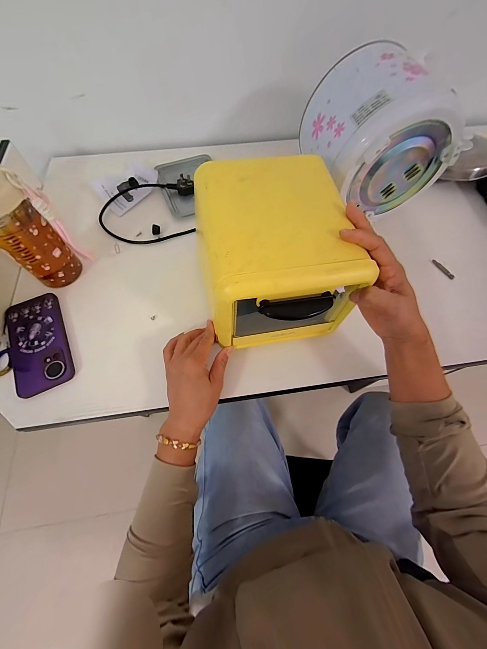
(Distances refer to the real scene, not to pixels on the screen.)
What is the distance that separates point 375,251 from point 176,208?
408 mm

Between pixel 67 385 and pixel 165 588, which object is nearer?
pixel 165 588

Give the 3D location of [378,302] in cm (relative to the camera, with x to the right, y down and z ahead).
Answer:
(14.2, -2.3, 27.6)

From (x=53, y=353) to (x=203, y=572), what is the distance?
45.0 centimetres

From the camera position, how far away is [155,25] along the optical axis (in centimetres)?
52.8

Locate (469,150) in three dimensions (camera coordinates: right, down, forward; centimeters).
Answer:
(52.2, -40.2, 60.7)

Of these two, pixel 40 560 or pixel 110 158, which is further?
pixel 40 560

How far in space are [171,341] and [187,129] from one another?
576mm

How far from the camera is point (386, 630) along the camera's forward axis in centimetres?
20.1

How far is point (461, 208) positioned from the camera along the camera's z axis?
55.9cm

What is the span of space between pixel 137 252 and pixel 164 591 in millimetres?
486

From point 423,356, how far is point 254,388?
219 mm

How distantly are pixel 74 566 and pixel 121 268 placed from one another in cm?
128.8

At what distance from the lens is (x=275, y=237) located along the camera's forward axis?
0.288 metres

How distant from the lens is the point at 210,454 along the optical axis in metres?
0.570

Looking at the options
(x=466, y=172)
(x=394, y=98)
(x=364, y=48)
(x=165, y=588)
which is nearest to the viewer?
(x=165, y=588)

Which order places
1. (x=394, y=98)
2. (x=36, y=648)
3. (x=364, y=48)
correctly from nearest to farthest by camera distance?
1. (x=394, y=98)
2. (x=364, y=48)
3. (x=36, y=648)

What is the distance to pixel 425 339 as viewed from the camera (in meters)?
0.307

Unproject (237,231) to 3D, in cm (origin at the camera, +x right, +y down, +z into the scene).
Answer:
(-0.6, -10.2, 28.8)

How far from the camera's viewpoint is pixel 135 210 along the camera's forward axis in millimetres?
540

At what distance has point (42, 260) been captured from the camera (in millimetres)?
404

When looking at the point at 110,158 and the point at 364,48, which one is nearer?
the point at 364,48

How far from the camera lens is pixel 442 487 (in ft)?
0.984
